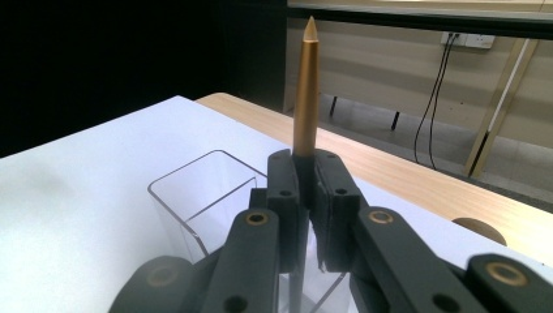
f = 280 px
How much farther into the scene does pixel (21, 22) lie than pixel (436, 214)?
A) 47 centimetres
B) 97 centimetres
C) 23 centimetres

A)

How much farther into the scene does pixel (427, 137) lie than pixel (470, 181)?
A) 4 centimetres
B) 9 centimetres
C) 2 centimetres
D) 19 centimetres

D)

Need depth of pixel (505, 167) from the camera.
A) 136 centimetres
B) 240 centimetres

A)

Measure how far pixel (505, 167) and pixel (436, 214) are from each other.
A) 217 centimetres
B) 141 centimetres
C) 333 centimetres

B)

